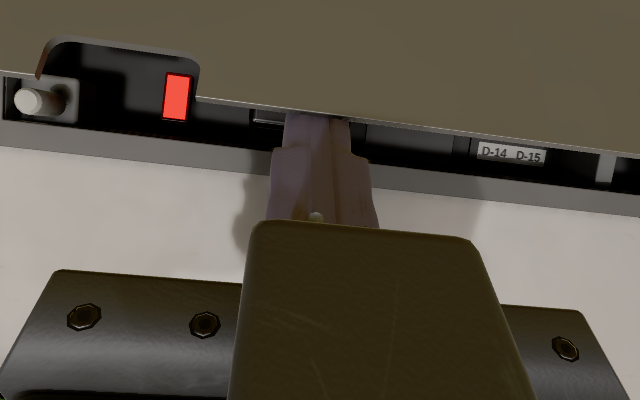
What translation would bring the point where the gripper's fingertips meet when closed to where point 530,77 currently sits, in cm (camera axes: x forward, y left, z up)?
(-0.1, -7.8, 2.1)

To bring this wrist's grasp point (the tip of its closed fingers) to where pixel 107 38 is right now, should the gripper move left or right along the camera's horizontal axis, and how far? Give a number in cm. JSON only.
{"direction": "left", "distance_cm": 6.3}

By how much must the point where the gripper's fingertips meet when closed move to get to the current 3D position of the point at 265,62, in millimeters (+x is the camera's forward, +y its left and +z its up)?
(-16, 15, 22)

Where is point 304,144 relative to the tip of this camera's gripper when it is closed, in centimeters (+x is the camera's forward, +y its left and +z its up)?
(-3.1, 0.2, -0.7)

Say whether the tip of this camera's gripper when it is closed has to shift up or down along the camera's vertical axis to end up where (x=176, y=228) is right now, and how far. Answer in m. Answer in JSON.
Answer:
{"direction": "down", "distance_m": 0.036}

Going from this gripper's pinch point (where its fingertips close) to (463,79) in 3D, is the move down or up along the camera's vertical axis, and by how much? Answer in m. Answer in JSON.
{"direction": "up", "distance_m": 0.019}

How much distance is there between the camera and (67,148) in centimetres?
18.1

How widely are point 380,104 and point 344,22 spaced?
0.03m

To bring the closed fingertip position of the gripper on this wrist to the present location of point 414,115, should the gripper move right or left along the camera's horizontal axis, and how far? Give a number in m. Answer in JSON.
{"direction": "right", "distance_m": 0.034}

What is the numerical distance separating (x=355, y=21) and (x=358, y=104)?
0.111 feet

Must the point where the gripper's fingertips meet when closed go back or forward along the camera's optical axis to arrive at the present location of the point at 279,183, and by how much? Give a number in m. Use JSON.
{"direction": "back", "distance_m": 0.045}

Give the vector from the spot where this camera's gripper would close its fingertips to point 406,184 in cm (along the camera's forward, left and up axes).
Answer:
(4.2, -4.2, -1.6)

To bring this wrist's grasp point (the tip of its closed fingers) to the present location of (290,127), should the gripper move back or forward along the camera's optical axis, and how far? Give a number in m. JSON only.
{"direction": "back", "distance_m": 0.023}

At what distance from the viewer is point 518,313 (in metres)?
0.08

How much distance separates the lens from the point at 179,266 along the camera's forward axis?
0.20m

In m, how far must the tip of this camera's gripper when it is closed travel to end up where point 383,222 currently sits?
0.07

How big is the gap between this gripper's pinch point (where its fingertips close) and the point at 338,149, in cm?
3.2

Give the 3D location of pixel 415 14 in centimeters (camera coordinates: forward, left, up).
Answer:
(15.8, -3.5, 6.7)

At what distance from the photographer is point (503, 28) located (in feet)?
0.53

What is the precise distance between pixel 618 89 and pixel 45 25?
196mm
